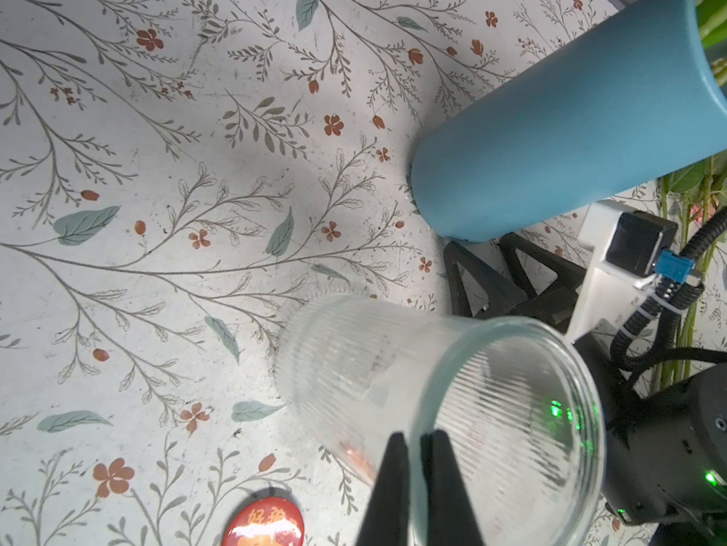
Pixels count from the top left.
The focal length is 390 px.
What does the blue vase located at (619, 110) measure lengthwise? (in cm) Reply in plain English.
close to 19.9 cm
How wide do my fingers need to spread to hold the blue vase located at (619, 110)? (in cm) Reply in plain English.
Probably around 7.7 cm.
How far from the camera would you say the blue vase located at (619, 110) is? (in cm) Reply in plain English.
Around 17.1 cm.
